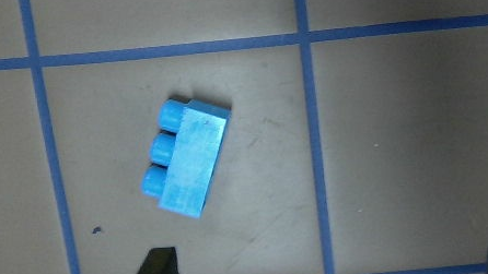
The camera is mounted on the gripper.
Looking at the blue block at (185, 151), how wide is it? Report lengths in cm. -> 5.8cm
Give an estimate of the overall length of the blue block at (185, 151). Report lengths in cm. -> 9.8cm
